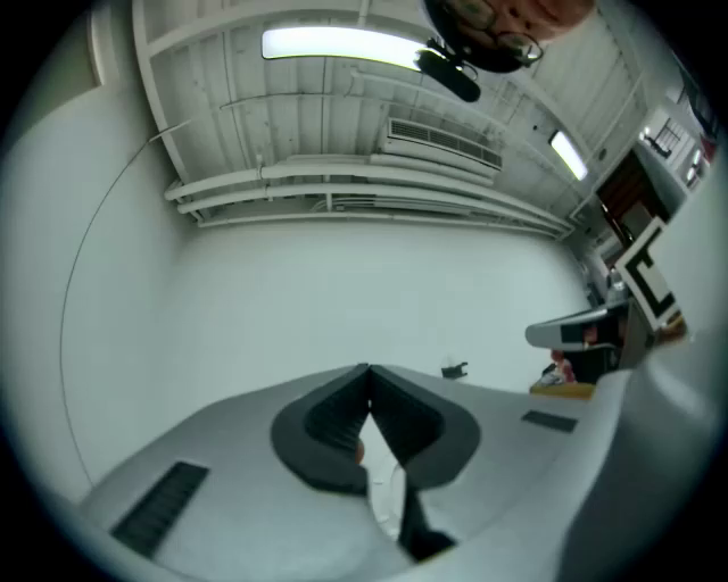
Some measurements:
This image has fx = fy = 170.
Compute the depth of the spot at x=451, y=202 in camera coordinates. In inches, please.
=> Looks like 63.1 in.
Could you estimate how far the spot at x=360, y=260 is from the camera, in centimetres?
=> I'd say 136.9 cm.
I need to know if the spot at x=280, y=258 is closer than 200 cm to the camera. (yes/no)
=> yes
